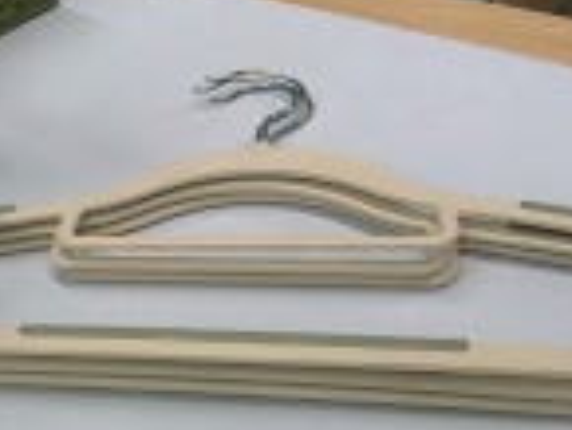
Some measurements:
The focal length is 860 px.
The spot at (404,333) has a depth from the camera of thirty centimetres.
The distance between the camera and the spot at (431,357) comes out to twenty-eight centimetres.
From the lens, the spot at (305,364) is about twenty-eight centimetres away.
The camera sees the spot at (76,183) at a depth of thirty-nine centimetres.
In camera coordinates, the spot at (530,84) has a depth of forty-three centimetres.
Of the two, the spot at (132,159) and the spot at (41,286), the one nearest the camera is the spot at (41,286).
A straight line from the spot at (76,183) to the spot at (431,357) would be nineteen centimetres long.
